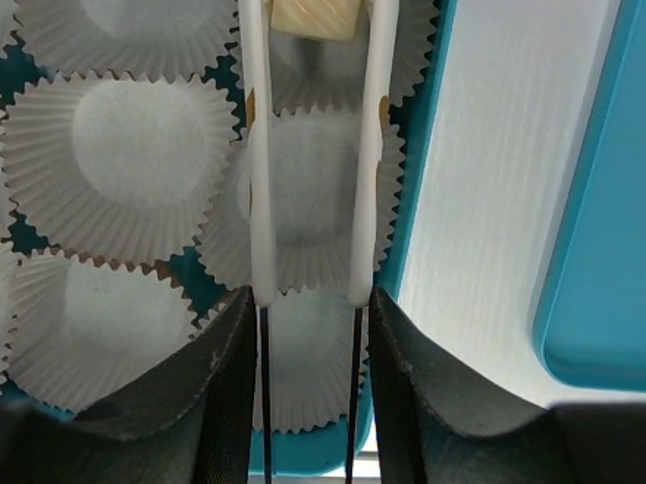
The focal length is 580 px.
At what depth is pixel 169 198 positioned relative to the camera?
18.4cm

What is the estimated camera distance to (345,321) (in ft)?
0.712

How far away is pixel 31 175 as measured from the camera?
178mm

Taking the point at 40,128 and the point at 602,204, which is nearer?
the point at 40,128

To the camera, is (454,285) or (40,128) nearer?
(40,128)

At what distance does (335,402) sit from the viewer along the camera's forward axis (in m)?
0.215

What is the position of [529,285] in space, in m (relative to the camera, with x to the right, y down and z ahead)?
(0.086, 0.018, 0.240)

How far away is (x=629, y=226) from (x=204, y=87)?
177 mm

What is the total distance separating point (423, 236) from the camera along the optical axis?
0.750ft

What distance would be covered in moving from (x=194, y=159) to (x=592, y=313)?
0.179 metres

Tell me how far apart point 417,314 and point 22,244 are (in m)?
0.152

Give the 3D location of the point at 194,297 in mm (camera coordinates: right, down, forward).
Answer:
(-43, 18, 193)

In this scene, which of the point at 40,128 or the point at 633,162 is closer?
the point at 40,128

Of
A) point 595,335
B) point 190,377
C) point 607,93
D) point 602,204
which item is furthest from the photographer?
point 595,335

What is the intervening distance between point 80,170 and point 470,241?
0.147 meters

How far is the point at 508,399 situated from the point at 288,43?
0.431 feet

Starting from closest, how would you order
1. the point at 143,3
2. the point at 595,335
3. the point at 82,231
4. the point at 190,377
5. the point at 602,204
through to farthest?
the point at 190,377 → the point at 143,3 → the point at 82,231 → the point at 602,204 → the point at 595,335

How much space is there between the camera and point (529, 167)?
222mm

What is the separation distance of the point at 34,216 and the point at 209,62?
75 mm

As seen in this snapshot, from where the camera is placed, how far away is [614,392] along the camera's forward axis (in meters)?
0.259

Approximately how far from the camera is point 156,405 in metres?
0.079

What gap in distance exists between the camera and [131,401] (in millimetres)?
81

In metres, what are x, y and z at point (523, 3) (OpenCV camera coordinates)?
(0.071, -0.085, 0.200)
